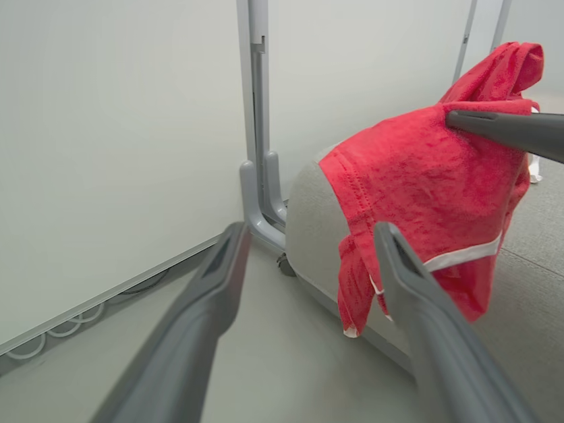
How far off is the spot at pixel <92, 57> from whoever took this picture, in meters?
It's roughly 0.505m from the lens.
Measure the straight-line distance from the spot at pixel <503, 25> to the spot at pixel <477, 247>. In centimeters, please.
Around 146.7cm, point to point.
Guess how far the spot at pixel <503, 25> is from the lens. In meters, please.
Somewhere near 1.190m.
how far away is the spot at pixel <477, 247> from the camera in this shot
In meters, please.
Around 0.191m.
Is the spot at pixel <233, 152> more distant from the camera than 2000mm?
No.
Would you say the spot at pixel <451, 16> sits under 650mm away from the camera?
No.
